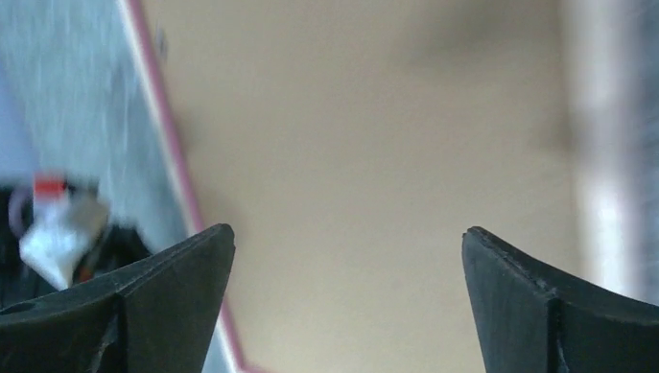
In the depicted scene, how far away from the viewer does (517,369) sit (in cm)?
9.4

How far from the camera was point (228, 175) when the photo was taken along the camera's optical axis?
34.7 cm

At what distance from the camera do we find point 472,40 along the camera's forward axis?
18.6 cm

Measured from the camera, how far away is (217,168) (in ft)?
1.164

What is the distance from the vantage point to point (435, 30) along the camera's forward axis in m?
0.197

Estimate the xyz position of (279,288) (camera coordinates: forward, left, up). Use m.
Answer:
(0.349, 0.040, -0.084)

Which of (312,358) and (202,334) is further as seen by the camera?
(312,358)

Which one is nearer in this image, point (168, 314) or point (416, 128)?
point (168, 314)

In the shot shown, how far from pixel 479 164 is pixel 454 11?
7.4 centimetres

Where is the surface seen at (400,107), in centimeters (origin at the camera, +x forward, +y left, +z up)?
(22.3, -3.9, 4.3)

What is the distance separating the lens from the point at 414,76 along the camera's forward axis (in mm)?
211

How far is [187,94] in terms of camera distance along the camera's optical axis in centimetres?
35.0

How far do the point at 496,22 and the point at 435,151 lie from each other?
0.228ft

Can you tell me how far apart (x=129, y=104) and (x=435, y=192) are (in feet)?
1.077

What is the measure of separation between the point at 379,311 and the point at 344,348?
0.190ft

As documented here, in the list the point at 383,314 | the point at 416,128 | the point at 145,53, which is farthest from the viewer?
the point at 145,53

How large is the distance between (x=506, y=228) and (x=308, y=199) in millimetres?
137

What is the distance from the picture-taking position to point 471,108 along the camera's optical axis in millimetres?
197

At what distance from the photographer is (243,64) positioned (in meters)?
0.294

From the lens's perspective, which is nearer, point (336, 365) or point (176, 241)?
point (336, 365)

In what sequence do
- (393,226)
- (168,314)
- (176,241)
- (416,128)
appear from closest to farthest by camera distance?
(168,314), (416,128), (393,226), (176,241)

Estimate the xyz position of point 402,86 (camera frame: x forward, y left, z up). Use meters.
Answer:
(0.218, -0.039, 0.053)

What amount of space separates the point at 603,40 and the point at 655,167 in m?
0.054
